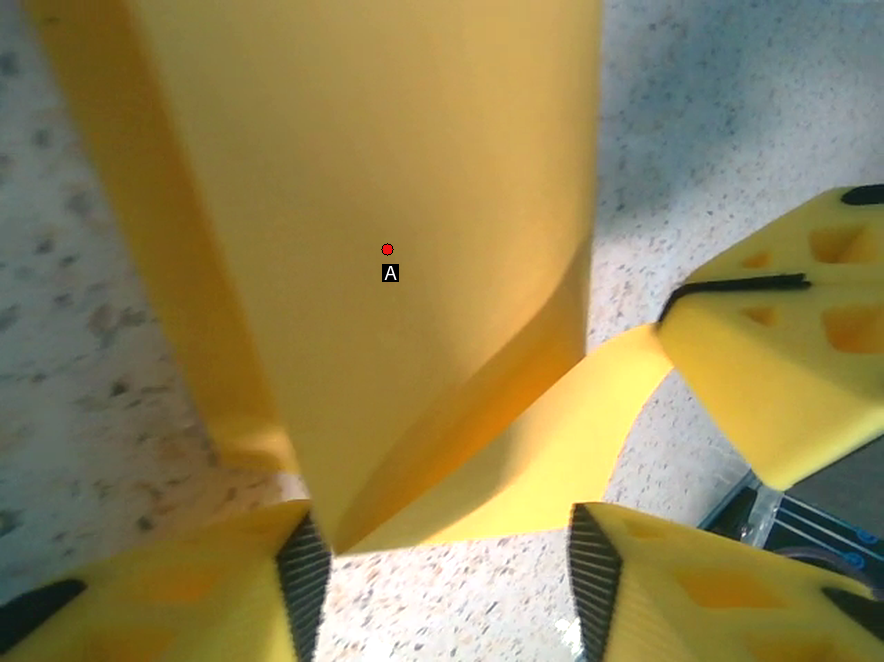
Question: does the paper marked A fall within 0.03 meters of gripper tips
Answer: no

